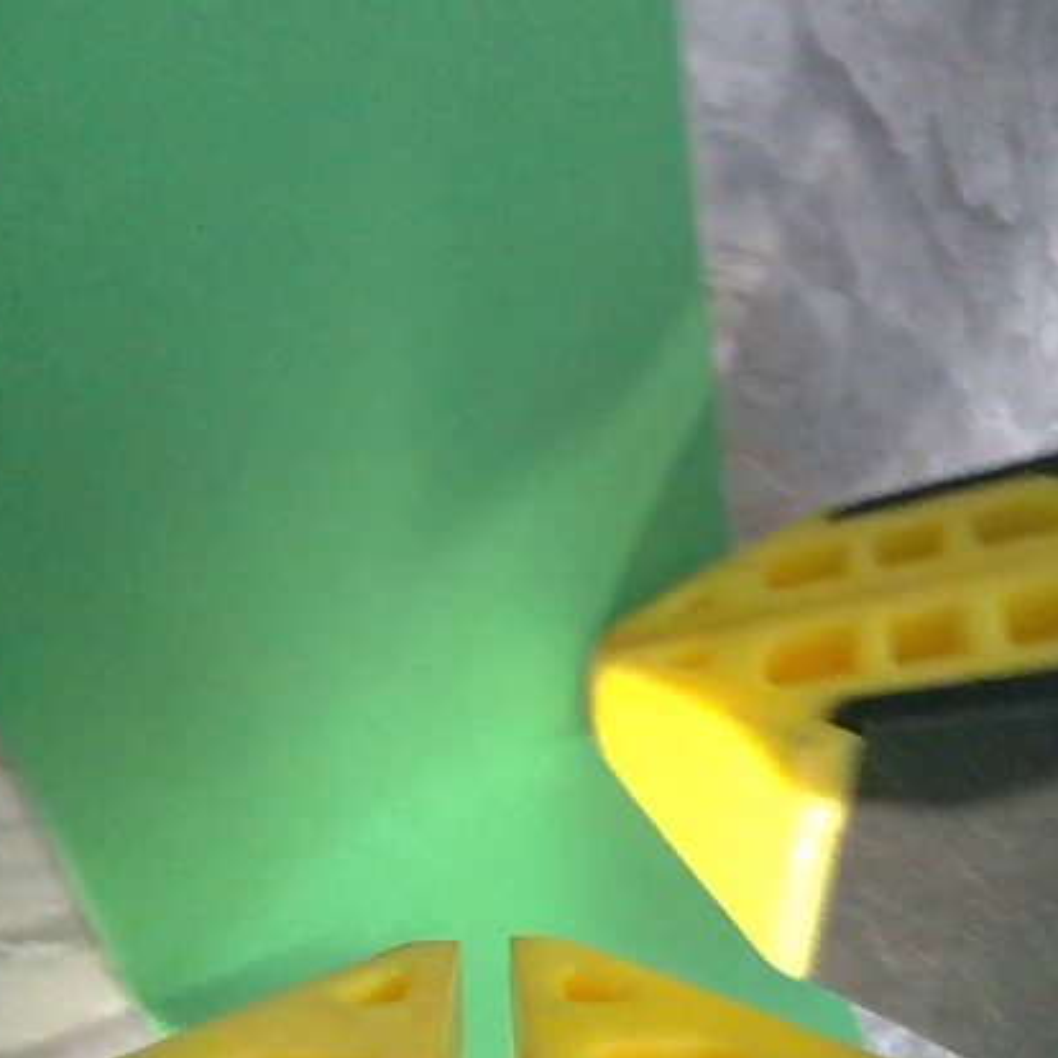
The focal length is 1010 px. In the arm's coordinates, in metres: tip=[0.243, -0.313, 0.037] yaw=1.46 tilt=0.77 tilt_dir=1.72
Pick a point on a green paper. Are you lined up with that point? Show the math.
Green paper: pixel (251, 343)
Where the gripper would land if lowered straight down: (331, 894)
Offset right in the picture ≈ -0.008 m
Offset up in the picture ≈ 0.059 m
Picture right, in the arm's axes = (cos(yaw), sin(yaw)) = (cos(1.46), sin(1.46)) = (0.111, 0.994)
Picture up, in the arm's axes = (-sin(yaw), cos(yaw)) = (-0.994, 0.111)
Move = offset right · picture right + offset up · picture up = -0.008 · (0.111, 0.994) + 0.059 · (-0.994, 0.111) = (-0.060, -0.001) m
Goal = tip + move = (0.243, -0.313) + (-0.060, -0.001) = (0.183, -0.314) m
Length of the move = √((-0.060)² + (-0.001)²) = 0.060 m
Lined up (within 0.02 m)? 0.060 ≥ 0.02, so no
